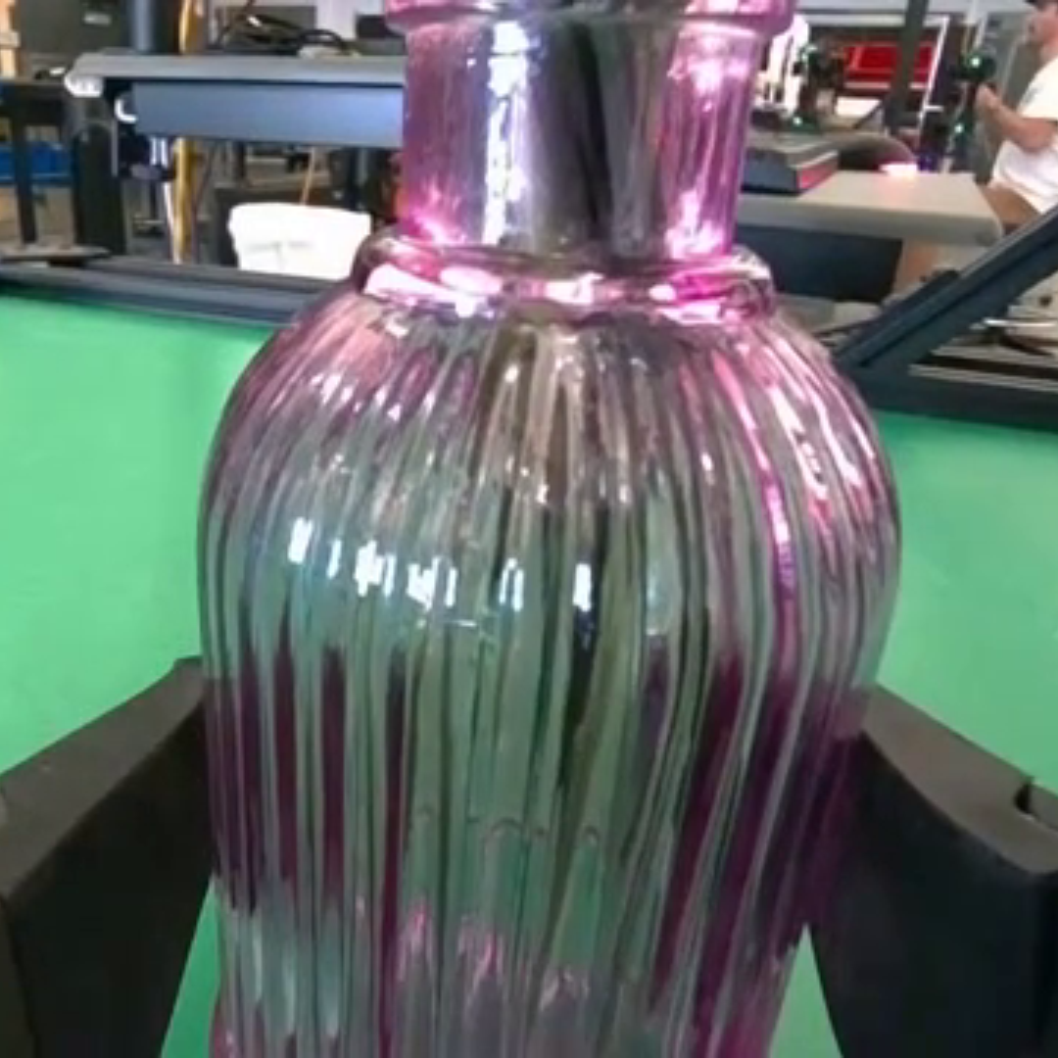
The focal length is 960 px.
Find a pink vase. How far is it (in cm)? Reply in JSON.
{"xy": [551, 530], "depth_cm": 7.1}
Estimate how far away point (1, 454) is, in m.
0.336
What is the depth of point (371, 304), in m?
0.083
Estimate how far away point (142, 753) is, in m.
0.080
